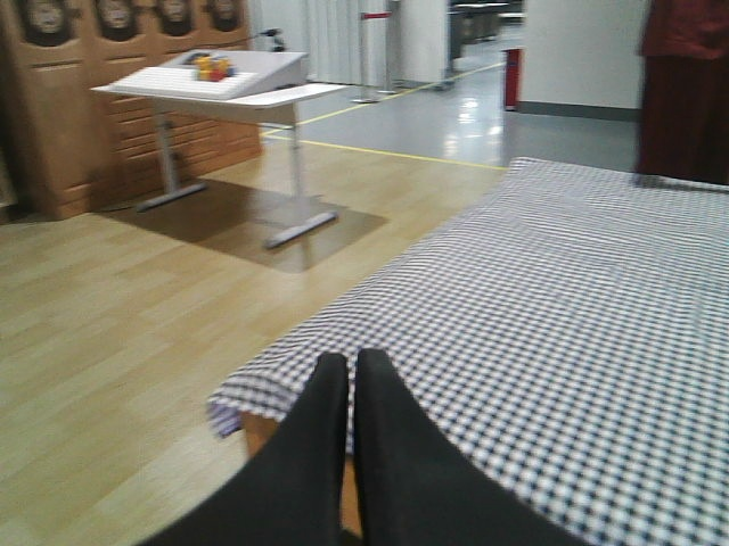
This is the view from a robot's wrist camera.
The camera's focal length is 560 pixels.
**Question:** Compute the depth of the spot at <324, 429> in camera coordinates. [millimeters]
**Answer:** 97 millimeters.

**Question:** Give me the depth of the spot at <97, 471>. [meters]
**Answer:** 1.377 meters.

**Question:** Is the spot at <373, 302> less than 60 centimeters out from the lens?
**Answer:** No.

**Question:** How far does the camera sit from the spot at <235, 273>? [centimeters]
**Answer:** 235.8 centimeters.

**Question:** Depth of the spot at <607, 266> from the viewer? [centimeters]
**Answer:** 116.8 centimeters.

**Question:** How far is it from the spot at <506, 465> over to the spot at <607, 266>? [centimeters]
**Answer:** 62.9 centimeters.

